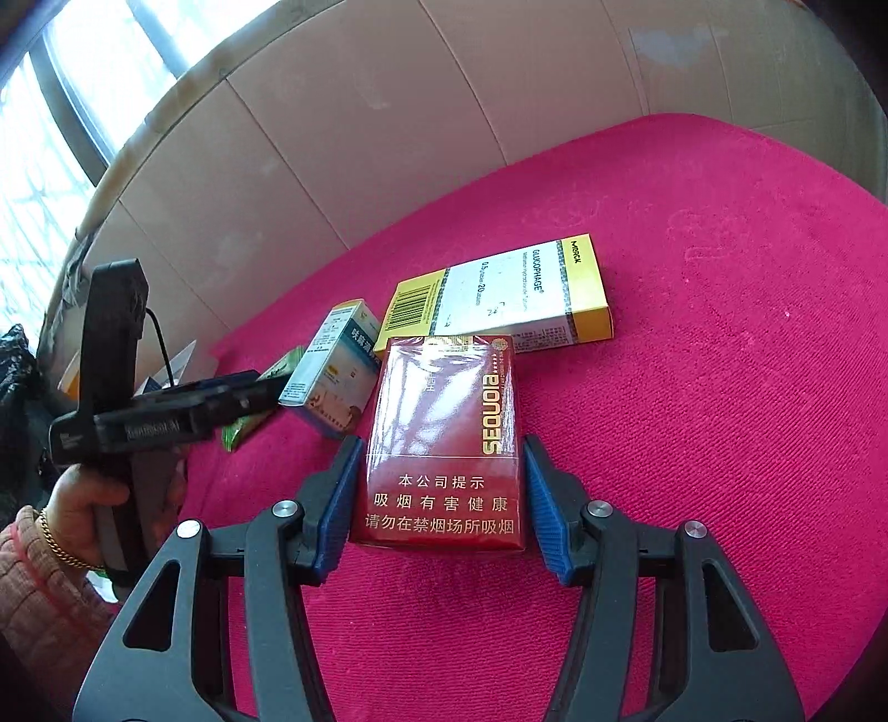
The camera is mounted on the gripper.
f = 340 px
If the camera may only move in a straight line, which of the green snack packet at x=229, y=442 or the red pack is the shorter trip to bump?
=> the red pack
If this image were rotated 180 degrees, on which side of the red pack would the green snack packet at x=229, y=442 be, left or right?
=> right
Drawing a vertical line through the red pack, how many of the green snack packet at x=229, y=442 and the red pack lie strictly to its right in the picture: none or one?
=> none
